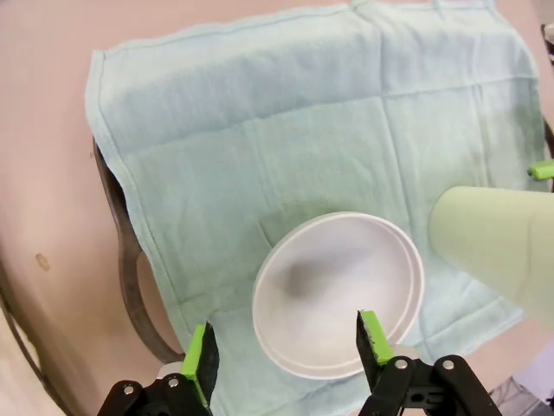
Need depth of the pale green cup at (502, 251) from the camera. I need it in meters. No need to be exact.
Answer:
0.15m
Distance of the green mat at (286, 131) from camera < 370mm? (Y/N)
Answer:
Y
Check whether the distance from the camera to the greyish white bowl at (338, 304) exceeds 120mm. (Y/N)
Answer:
Y
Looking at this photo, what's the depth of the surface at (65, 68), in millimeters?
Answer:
183mm
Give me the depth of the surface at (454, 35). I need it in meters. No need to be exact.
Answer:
0.20m
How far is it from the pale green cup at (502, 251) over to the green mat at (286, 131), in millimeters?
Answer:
162mm
